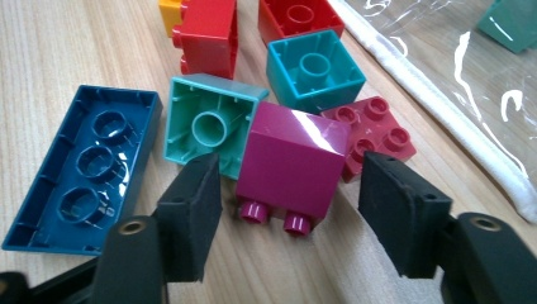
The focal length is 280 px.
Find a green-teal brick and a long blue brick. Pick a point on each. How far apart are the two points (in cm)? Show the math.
Green-teal brick: at (209, 123), depth ≈ 10.8 cm
Long blue brick: at (81, 171), depth ≈ 9.7 cm
Difference in the image plane ≈ 4.7 cm
Depth difference = 10.8 − 9.7 = 1.1 cm
Distance = √(difference in the image plane² + depth difference²) = √(4.7² + 1.1²) = 4.8 cm
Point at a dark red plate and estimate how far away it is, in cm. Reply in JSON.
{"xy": [370, 131], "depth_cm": 11.7}
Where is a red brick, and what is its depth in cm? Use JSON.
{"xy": [210, 31], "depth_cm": 10.8}
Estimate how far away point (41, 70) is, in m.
0.130
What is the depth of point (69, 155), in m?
0.104
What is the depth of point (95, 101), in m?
0.116
